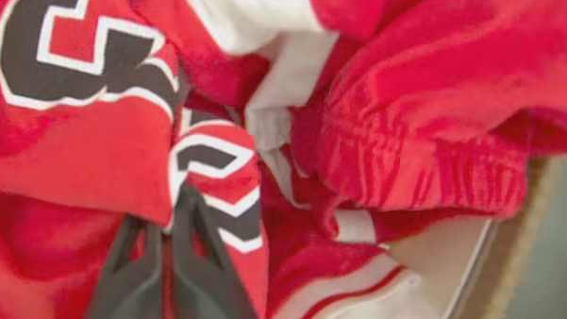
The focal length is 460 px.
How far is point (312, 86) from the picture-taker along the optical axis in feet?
0.413

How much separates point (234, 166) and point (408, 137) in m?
0.040

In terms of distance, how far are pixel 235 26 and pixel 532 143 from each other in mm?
78

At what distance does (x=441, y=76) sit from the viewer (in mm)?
114

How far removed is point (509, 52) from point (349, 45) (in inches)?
1.32

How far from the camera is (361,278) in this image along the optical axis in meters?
0.160

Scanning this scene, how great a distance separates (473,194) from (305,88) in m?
0.048

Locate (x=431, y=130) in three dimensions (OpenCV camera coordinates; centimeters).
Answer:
(3.3, -0.7, 11.8)

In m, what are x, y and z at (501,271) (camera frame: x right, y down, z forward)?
(0.060, 0.032, 0.146)

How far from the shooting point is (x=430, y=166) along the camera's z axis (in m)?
0.120

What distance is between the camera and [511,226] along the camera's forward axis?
150 mm

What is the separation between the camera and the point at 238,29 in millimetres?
116

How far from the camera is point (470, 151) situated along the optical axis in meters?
0.123

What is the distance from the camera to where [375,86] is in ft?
0.367

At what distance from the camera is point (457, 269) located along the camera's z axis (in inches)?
6.02

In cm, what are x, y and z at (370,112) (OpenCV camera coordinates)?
(1.9, -1.1, 11.3)
